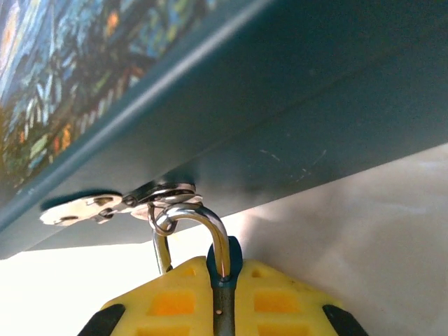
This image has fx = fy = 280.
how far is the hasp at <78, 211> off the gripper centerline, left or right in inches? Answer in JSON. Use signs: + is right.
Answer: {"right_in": -1.4}
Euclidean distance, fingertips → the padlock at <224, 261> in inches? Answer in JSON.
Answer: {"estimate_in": 0.7}
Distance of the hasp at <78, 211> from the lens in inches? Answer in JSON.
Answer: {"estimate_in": 2.7}
